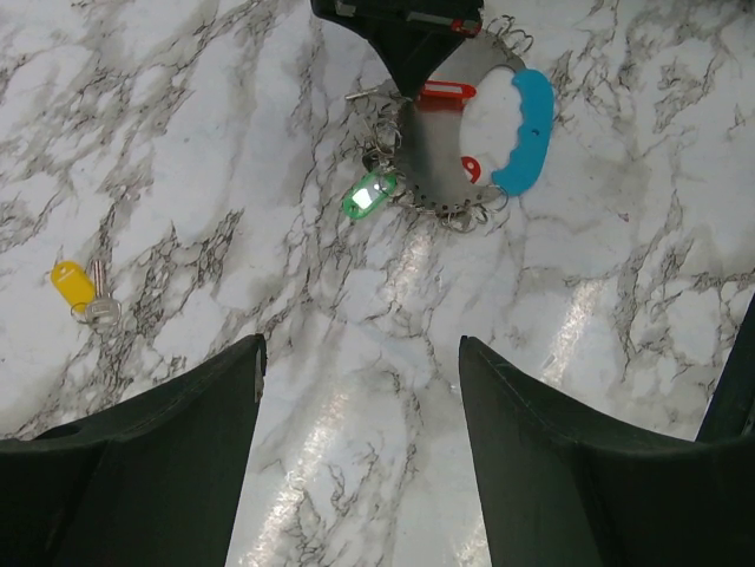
Operator: Gripper needs to line up with the bare metal key near (103, 310). Right or left?
Robot: Left.
Operator: Quick question: does the yellow-orange key near (69, 278) need to move left to line up with the motionless gripper?
Robot: No.
Operator: Would the fingertips end up beyond the yellow-orange key near (69, 278) if the gripper moved forward exactly 7cm?
Robot: No.
